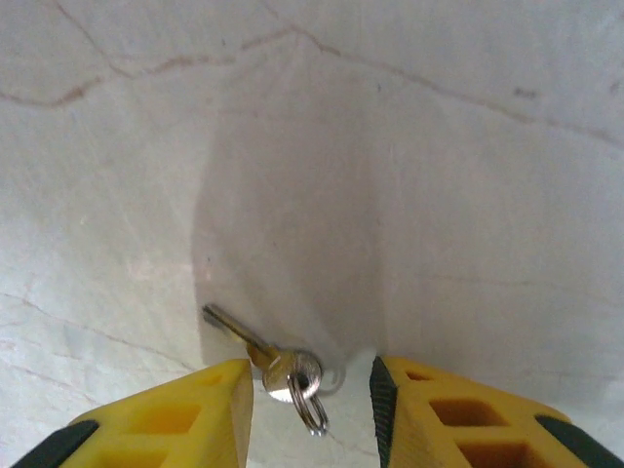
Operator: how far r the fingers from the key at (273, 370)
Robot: The gap is 1.0 centimetres.
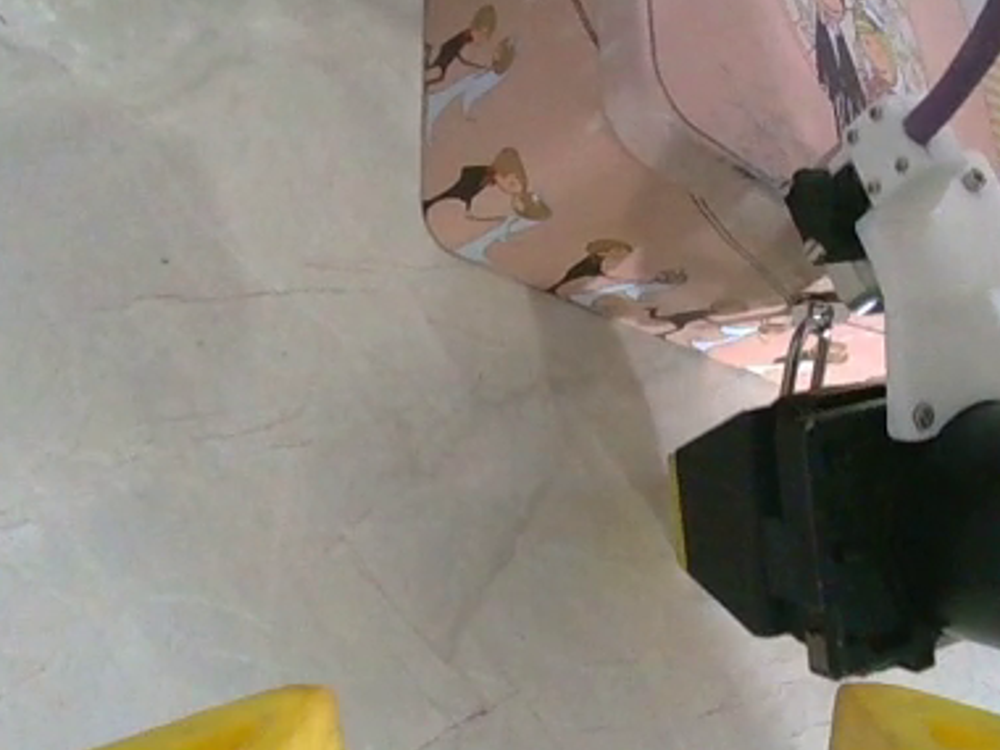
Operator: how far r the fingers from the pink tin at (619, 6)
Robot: The gap is 20.1 centimetres.
